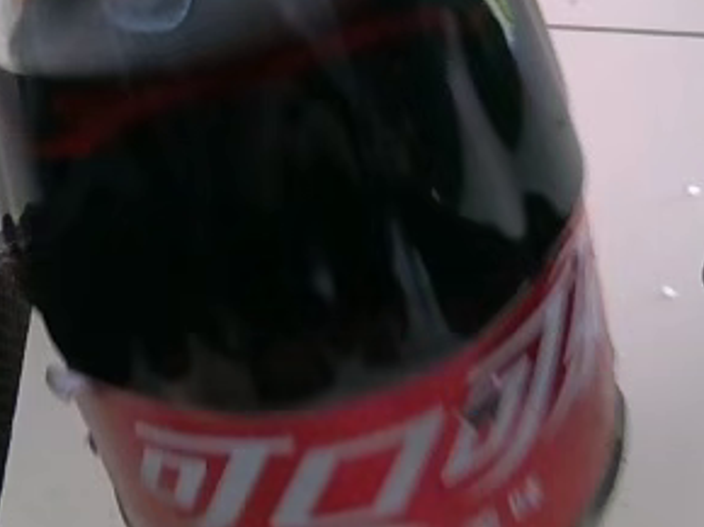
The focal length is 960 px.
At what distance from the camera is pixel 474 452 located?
81mm

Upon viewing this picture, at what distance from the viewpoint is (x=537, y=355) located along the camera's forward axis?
83 millimetres

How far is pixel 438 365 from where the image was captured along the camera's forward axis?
7.5cm

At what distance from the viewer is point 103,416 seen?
0.267 ft

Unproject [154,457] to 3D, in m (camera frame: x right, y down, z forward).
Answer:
(-0.017, 0.016, 0.080)

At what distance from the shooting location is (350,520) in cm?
7.9

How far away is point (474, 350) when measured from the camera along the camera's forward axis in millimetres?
77

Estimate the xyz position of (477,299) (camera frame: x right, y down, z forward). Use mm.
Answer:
(10, 3, 76)

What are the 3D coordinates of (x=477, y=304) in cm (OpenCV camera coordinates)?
(1.0, 0.3, 7.6)

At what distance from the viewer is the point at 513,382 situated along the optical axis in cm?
8.1

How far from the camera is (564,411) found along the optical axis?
3.50 inches

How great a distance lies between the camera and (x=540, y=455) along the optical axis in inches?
3.44
